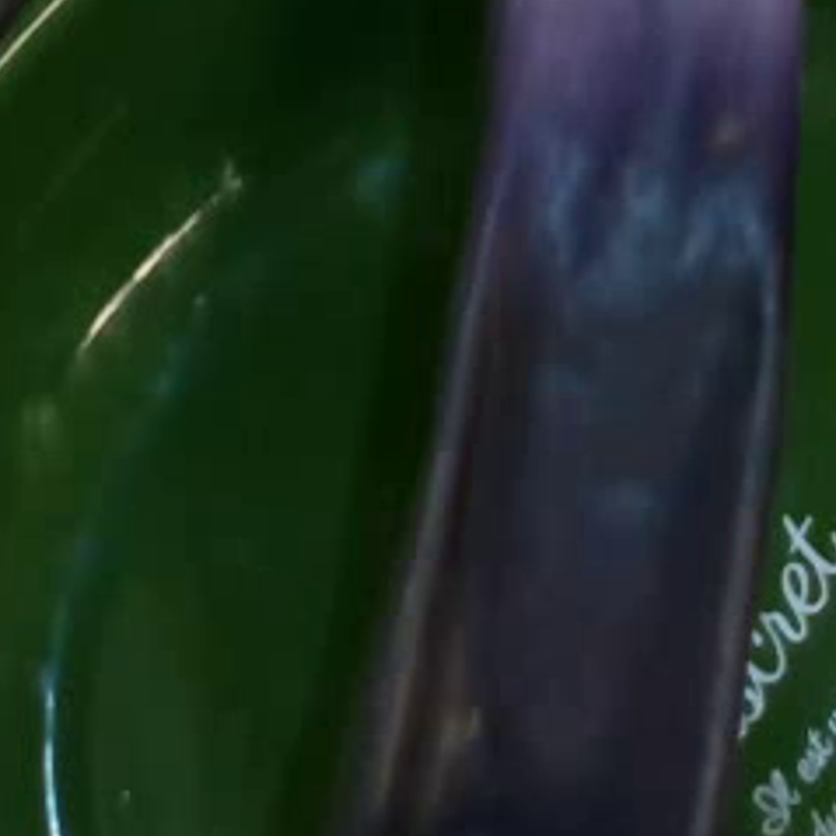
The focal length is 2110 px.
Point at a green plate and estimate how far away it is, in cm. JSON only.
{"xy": [89, 438], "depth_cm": 24.7}
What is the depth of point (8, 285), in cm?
24.0
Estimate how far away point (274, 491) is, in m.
0.247
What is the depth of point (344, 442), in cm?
24.6
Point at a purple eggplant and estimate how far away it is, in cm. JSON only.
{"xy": [529, 816], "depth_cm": 19.4}
